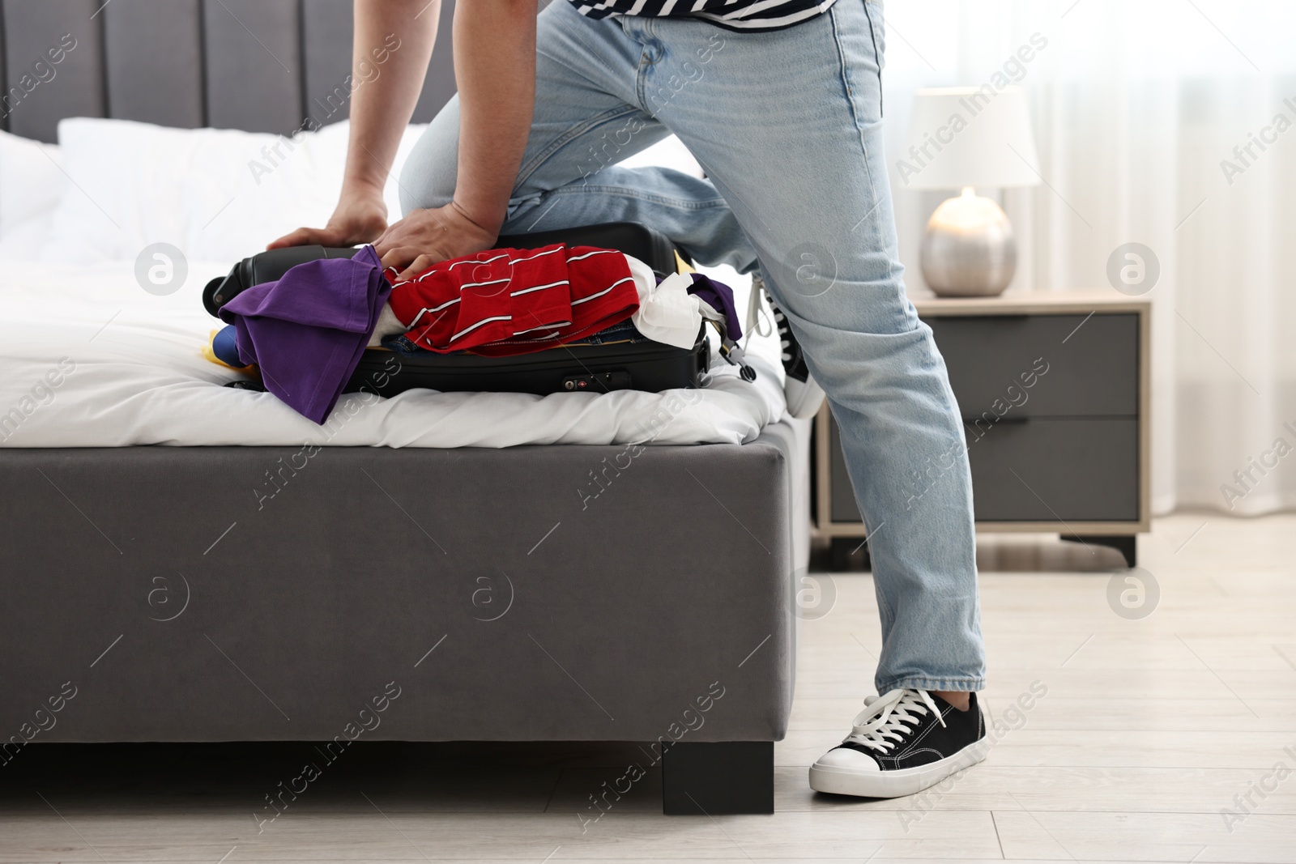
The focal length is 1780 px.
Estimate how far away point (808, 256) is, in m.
2.183
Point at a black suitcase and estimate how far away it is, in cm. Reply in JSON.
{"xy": [513, 371], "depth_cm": 214.5}
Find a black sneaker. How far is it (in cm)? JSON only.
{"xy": [902, 746], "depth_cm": 220.6}
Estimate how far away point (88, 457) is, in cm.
212.9
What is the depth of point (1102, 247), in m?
4.072
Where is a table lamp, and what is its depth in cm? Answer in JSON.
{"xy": [969, 164], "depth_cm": 359.4}
